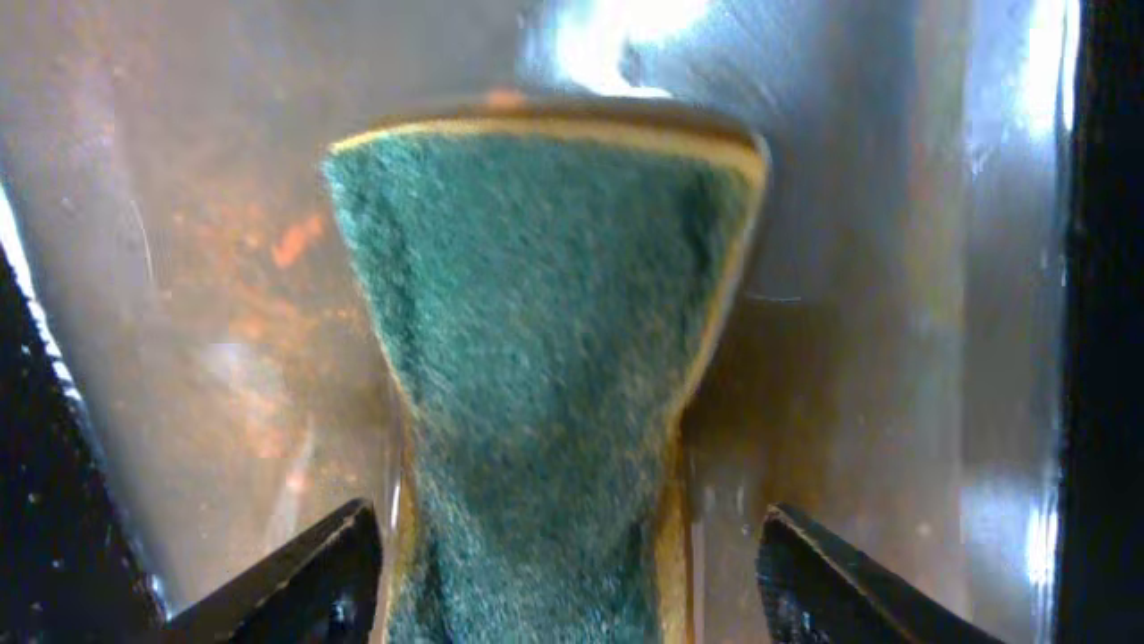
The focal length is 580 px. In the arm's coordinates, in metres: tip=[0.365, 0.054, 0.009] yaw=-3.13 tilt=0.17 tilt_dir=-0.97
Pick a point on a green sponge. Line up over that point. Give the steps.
Green sponge: at (535, 358)
Going straight down, the gripper lands at: (565, 532)
Error right in the image ≈ -0.005 m
Error up in the image ≈ 0.029 m
Image right, in the arm's axes = (cos(yaw), sin(yaw)) = (cos(-3.13), sin(-3.13)) = (-1.000, -0.012)
Image up, in the arm's axes = (-sin(yaw), cos(yaw)) = (0.012, -1.000)
Move = error right × image right + error up × image up = -0.005 × (-1.000, -0.012) + 0.029 × (0.012, -1.000) = (0.005, -0.029) m
Target = tip + move = (0.365, 0.054) + (0.005, -0.029) = (0.370, 0.025) m
Distance to move = √(0.005² + (-0.029)²) = 0.029 m
Lined up before the move (within 0.02 m)? 0.029 ≥ 0.02, so no
